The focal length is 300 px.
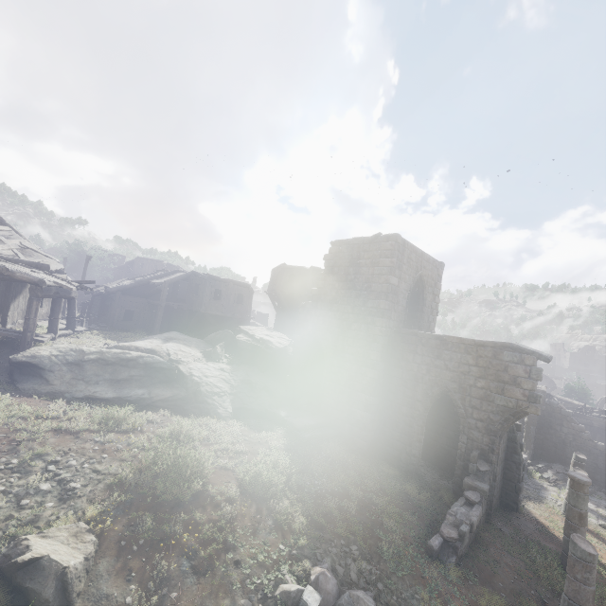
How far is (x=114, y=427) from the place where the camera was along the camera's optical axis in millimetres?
10203

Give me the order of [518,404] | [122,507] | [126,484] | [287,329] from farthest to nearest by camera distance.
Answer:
[287,329] > [518,404] > [126,484] > [122,507]

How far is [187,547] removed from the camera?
6609 millimetres

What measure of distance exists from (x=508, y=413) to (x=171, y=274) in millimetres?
25932

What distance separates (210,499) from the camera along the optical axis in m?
7.88

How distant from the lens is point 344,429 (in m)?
15.0

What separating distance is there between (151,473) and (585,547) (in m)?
11.0

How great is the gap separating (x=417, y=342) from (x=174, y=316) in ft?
68.7

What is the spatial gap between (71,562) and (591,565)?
36.6 ft

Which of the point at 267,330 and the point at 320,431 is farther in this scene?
the point at 267,330

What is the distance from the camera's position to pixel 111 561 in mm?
6023

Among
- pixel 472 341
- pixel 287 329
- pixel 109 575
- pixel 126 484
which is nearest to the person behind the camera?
pixel 109 575

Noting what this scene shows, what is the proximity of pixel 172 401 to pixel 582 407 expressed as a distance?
34.0 metres

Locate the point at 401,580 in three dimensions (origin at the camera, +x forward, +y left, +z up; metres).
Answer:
(7.52, -2.43, -6.90)

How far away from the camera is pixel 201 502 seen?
7.72m

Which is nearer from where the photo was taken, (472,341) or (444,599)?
(444,599)

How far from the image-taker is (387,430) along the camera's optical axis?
14609 mm

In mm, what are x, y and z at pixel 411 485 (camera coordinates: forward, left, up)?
(11812, -4227, -7106)

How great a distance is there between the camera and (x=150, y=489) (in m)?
7.67

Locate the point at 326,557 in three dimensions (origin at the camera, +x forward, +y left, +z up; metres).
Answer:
(7.54, -0.58, -6.33)

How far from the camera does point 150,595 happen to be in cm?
574

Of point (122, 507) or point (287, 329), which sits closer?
point (122, 507)

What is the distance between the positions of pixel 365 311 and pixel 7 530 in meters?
13.6
